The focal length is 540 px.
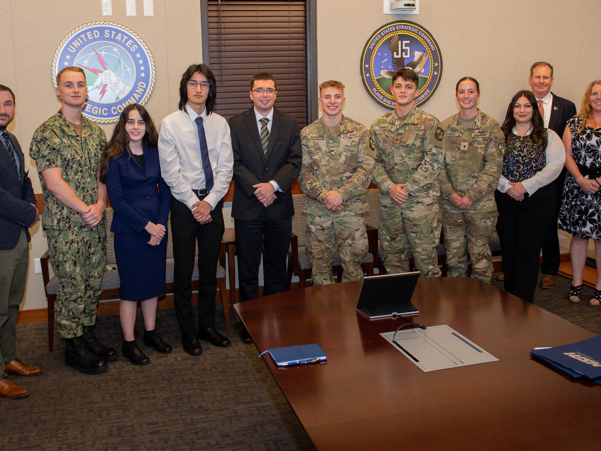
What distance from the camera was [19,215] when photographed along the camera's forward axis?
2937mm

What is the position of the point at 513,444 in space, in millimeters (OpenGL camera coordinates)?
(523, -540, -1362)

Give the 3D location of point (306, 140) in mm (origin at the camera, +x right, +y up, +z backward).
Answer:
(37, 578, -3727)

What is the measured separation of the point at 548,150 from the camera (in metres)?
3.95

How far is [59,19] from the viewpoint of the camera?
404 cm

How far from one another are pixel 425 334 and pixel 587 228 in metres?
2.93

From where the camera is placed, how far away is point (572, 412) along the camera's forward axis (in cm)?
151

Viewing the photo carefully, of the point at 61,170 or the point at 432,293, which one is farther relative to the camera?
the point at 61,170

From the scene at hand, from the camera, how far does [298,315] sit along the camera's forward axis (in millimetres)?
2226

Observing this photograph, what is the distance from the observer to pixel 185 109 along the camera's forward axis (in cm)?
340

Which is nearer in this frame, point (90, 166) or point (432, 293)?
point (432, 293)

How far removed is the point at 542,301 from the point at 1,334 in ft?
13.2

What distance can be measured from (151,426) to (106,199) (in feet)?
4.62

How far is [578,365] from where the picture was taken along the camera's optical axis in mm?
1719

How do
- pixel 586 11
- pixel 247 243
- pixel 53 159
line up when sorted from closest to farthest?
1. pixel 53 159
2. pixel 247 243
3. pixel 586 11

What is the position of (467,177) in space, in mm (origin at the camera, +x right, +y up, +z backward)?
(1195, 344, -3944)

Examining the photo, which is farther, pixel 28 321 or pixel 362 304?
pixel 28 321

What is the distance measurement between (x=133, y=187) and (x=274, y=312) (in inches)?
57.5

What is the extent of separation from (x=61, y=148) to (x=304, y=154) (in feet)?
5.10

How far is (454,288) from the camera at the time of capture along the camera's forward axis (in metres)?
2.57

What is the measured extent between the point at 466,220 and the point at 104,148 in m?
2.56

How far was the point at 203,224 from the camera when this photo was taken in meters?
3.49

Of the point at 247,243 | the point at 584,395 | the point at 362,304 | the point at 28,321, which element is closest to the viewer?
the point at 584,395
